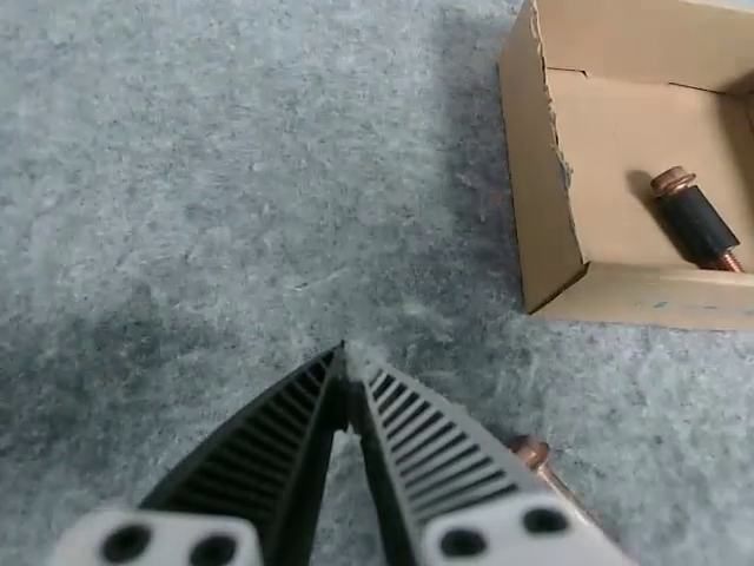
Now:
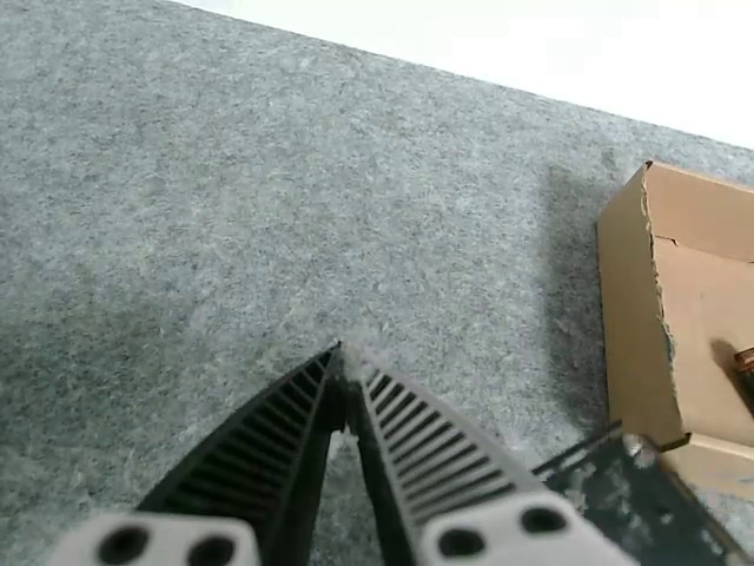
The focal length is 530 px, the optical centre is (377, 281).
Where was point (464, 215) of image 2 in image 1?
[348, 75]
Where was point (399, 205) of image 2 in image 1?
[271, 74]
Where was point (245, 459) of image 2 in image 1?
on the gripper
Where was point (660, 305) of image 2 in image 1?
[554, 133]
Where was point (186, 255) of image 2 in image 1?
[21, 164]
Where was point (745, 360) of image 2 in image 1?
[660, 185]
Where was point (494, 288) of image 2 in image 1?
[387, 150]
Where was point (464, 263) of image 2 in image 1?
[351, 128]
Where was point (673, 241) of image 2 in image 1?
[583, 72]
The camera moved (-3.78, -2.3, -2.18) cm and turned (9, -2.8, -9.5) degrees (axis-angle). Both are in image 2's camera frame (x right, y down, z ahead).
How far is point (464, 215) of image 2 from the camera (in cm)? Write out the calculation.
In image 1: (348, 75)
Lens distortion: small
Without the rotation = (348, 75) rotated by (-9, 2.8, 9.5) degrees = (401, 166)
Shift in x = 401 - 464 = -63 px
Pixels from centre = 401 - 377 = 24 px
Depth = (focal length * move right - pixels from centre * move ahead) / shift = (530 * (-3.78) - 24 * (-2.18)) / (-63) = (-2003.4 - (-52.32)) / (-63) = -1951.08 / (-63) = 31.0 cm
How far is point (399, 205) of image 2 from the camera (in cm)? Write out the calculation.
In image 1: (271, 74)
Lens distortion: small
Without the rotation = (271, 74) rotated by (-9, 2.8, 9.5) degrees = (329, 154)
Shift in x = 329 - 399 = -70 px
Pixels from centre = 329 - 377 = -48 px
Depth = (focal length * move right - pixels from centre * move ahead) / shift = (530 * (-3.78) - (-48) * (-2.18)) / (-70) = (-2003.4 - 104.64) / (-70) = -2108.04 / (-70) = 30.1 cm
